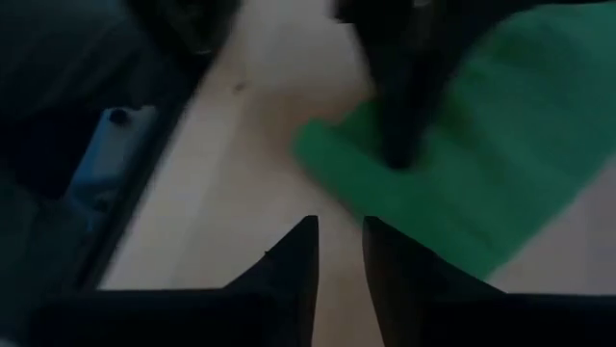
In the image from the wrist camera, what shift lines the gripper up on the green fabric at (x=521, y=138)? right by 0.090 metres, then up by 0.020 metres
Please report the distance between the lens and the green fabric at (x=521, y=138). approx. 0.148 metres
